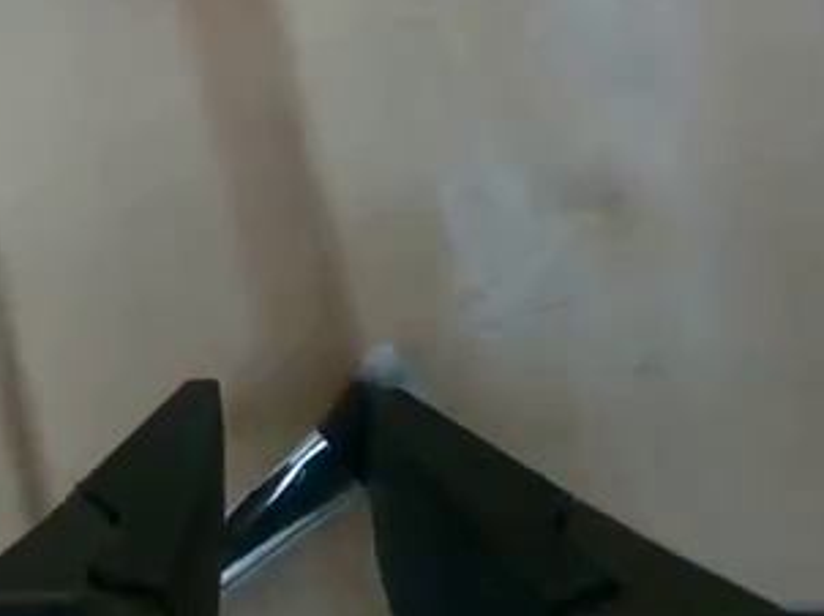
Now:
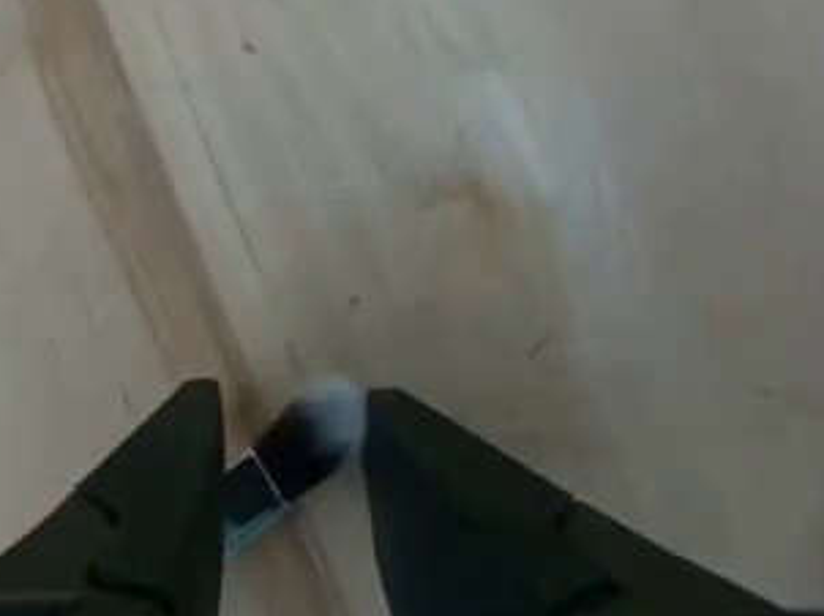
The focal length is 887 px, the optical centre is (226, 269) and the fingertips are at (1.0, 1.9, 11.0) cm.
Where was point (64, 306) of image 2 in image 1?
[180, 257]
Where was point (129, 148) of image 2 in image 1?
[273, 111]
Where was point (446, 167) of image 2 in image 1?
[587, 176]
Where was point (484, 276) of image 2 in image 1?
[605, 285]
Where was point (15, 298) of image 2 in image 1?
[125, 243]
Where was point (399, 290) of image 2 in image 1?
[523, 287]
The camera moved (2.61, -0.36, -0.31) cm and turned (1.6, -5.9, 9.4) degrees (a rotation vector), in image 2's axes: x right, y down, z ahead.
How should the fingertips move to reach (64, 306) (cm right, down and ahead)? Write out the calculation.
Same point in image 1: (180, 257)
Lens distortion: small
Corrected for the turn = (180, 257) rotated by (-1.6, 5.9, -9.4) degrees = (272, 282)
Shift in x = 272 - 64 = 208 px
Pixels from centre = 272 - 226 = 46 px
Depth = (focal length · move right - pixels from centre · move ahead) / shift = (887 · 2.61 - 46 · (-0.31)) / 208 = (2315.07 - (-14.26)) / 208 = 2329.33 / 208 = 11.2 cm
Right of the camera = (x - centre x) · depth / focal length = (64 - 226) · 11.2 / 887 = -2.0 cm
Down from the camera = (y - centre y) · depth / focal length = (306 - 269) · 11.2 / 887 = 0.5 cm
From the fingertips = (right, down, depth) - fingertips = (-2.0, 0.5, 11.2) - (1.0, 1.9, 11.0) = (-3.0, -1.4, 0.2) cm
Between the fingers? maybe
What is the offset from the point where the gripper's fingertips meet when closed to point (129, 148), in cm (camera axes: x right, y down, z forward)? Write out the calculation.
Same point in image 1: (273, 111)
Lens distortion: small
Corrected for the turn = (273, 111) rotated by (-1.6, 5.9, -9.4) degrees = (340, 122)
Shift in x = 340 - 129 = 211 px
Pixels from centre = 340 - 226 = 114 px
Depth = (focal length · move right - pixels from centre · move ahead) / shift = (887 · 2.61 - 114 · (-0.31)) / 211 = (2315.07 - (-35.34)) / 211 = 2350.41 / 211 = 11.1 cm
Right of the camera = (x - centre x) · depth / focal length = (129 - 226) · 11.1 / 887 = -1.2 cm
Down from the camera = (y - centre y) · depth / focal length = (148 - 269) · 11.1 / 887 = -1.5 cm
From the fingertips = (right, down, depth) - fingertips = (-1.2, -1.5, 11.1) - (1.0, 1.9, 11.0) = (-2.2, -3.4, 0.1) cm
Between the fingers? no
